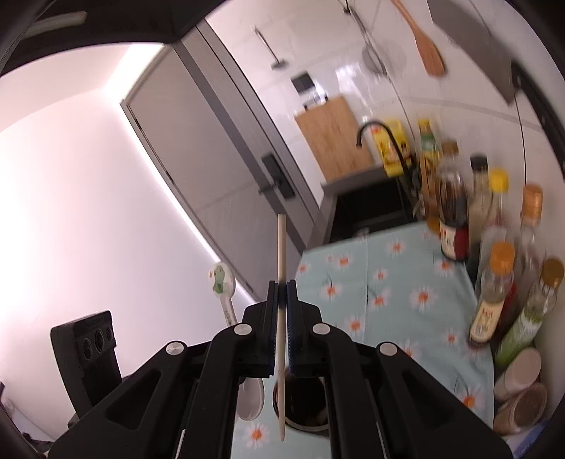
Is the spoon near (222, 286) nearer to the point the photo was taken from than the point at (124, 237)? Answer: Yes.
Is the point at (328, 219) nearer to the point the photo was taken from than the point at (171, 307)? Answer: Yes.
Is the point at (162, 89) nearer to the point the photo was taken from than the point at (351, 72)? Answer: No.
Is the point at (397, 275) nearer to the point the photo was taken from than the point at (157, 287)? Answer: Yes.
